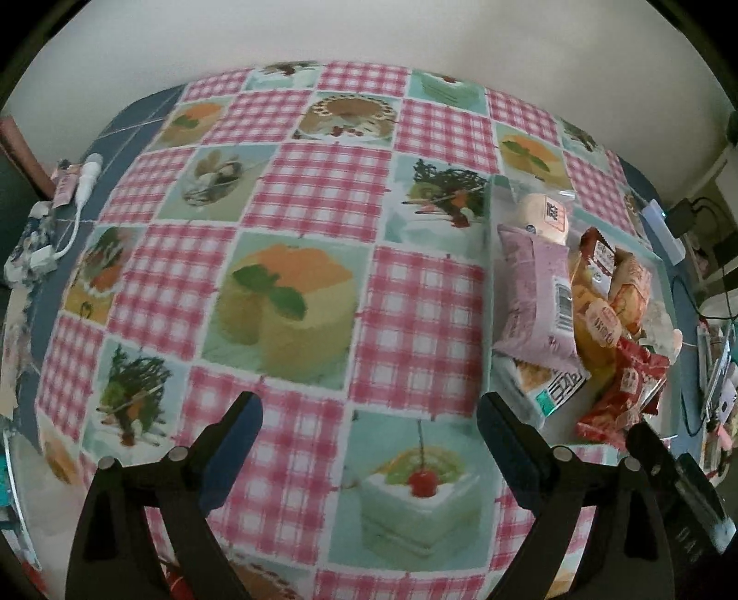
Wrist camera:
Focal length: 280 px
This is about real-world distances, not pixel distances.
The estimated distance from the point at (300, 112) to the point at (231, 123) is 9.7 centimetres.
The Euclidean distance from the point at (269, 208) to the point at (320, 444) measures 20.1 centimetres.
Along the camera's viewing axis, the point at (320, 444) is 17.5 centimetres out.
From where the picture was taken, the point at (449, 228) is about 23.4 centimetres away.
